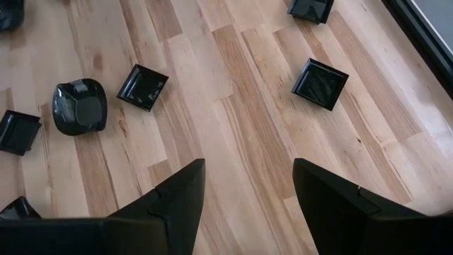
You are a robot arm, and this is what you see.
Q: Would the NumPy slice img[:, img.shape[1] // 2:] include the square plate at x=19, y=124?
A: no
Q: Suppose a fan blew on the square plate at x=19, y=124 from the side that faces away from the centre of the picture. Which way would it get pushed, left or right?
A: right
